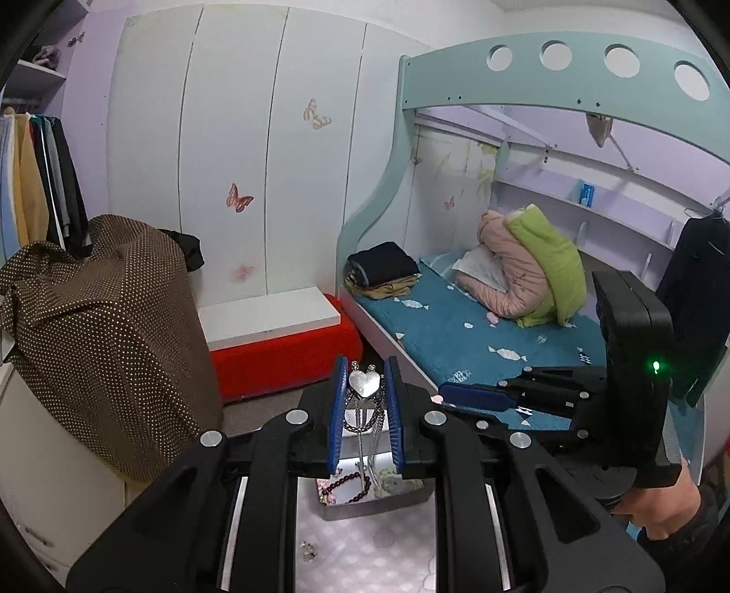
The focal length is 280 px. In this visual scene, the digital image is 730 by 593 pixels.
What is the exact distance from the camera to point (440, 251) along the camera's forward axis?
5.843 feet

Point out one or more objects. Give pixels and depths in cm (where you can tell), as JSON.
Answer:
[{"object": "bed", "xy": [479, 337], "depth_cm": 111.1}, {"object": "red bench", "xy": [283, 356], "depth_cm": 114.4}, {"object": "silver heart pendant", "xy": [364, 384], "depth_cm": 12.1}, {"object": "open jewelry box", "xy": [379, 495]}, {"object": "brown dotted cover", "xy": [105, 337]}]

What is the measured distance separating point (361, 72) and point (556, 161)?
127.3cm

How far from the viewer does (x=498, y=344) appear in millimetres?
1079

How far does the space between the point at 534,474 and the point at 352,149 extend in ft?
4.561

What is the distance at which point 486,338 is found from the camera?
1110 millimetres

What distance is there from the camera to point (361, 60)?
1001mm

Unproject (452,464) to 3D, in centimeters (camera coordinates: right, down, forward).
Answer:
(2.2, 4.3, 5.9)

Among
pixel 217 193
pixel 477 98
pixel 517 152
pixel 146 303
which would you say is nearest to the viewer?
pixel 146 303

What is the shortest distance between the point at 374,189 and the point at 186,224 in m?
0.931

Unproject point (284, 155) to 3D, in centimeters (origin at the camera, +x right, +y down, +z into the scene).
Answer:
(-35.7, -60.9, 109.5)

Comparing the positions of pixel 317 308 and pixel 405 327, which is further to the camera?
pixel 317 308

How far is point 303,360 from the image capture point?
1.201 meters

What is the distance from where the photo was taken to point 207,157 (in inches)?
36.75

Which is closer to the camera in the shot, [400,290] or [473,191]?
[400,290]

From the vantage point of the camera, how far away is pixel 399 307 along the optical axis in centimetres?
127.2

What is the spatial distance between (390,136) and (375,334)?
0.990 meters

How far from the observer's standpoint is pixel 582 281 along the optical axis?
1.131 meters
